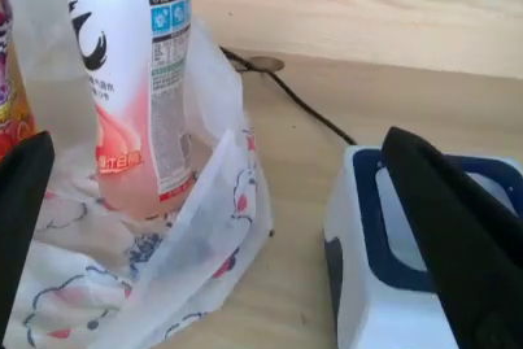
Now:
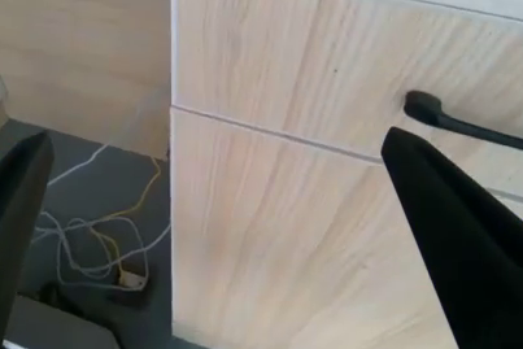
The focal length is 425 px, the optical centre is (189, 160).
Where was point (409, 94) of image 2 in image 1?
out of view
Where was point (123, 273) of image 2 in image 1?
out of view
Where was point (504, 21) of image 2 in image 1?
out of view
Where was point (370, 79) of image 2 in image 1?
out of view
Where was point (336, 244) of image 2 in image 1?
out of view
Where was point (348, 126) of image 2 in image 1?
out of view
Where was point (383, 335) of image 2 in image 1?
out of view
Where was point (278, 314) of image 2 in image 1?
out of view
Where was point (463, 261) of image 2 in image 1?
on the gripper
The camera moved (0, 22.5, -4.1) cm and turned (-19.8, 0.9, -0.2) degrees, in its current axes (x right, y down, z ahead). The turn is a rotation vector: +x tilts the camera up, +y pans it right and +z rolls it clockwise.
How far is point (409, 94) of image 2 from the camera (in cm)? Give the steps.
Same point in image 1: out of view, so can't triangulate
Depth by eye: about 27.3 cm
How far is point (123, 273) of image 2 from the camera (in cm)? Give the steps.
Same point in image 1: out of view, so can't triangulate
Depth by eye: about 114.2 cm
